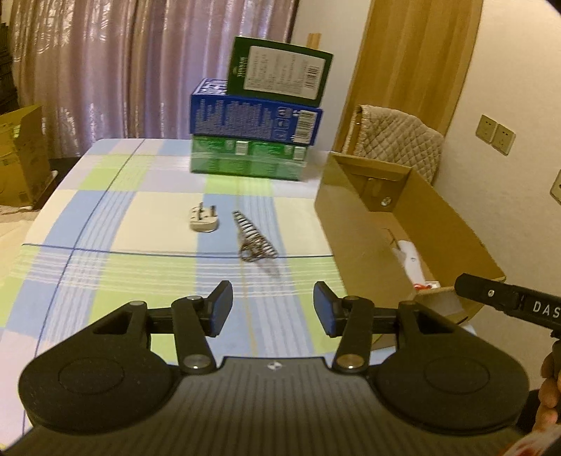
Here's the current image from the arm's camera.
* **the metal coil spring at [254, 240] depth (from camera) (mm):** 390
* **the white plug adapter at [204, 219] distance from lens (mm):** 436
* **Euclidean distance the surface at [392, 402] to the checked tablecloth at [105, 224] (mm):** 486
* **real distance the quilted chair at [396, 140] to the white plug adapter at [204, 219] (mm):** 690
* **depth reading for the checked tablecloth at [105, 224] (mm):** 400
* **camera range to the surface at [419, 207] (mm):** 501
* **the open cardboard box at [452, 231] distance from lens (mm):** 402
